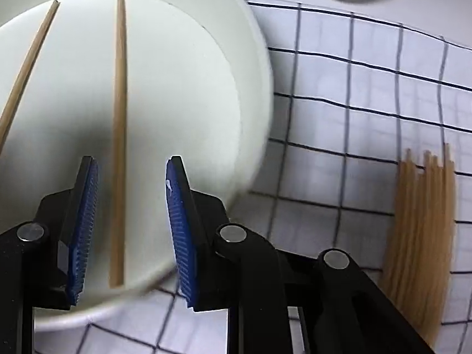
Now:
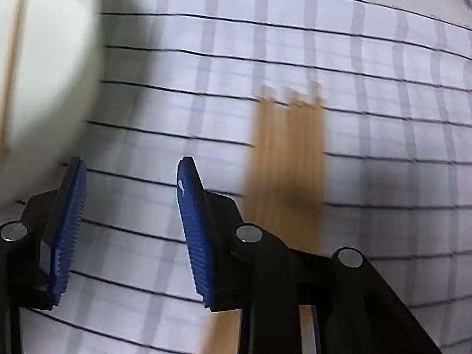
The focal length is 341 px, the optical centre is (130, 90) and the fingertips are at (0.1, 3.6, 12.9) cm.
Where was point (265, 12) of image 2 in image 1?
[403, 61]
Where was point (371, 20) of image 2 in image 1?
out of view
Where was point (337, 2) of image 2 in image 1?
[465, 54]
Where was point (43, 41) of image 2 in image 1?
[155, 70]
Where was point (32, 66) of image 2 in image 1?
[142, 99]
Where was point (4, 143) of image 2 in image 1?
[121, 193]
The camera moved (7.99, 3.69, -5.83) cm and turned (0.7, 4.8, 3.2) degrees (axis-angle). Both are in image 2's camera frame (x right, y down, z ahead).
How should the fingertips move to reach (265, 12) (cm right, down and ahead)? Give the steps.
In image 1: (403, 61)
Lens distortion: too large to triangulate
Depth ≈ 29.1 cm
Right of the camera ≈ 12.5 cm
Down from the camera ≈ -7.2 cm
Offset = (right, down, depth) − fingertips = (12.5, -7.2, 29.1) − (0.1, 3.6, 12.9) = (12.4, -10.8, 16.2) cm
If I closed now, would that point be between the fingertips? no
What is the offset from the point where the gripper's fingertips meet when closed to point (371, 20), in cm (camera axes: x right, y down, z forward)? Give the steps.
In image 1: out of view, so can't triangulate
Depth ≈ 24.9 cm
Right of the camera ≈ 22.0 cm
Down from the camera ≈ -6.5 cm
Offset = (right, down, depth) − fingertips = (22.0, -6.5, 24.9) − (0.1, 3.6, 12.9) = (21.9, -10.1, 12.0) cm
If I closed now, would that point be between the fingertips? no
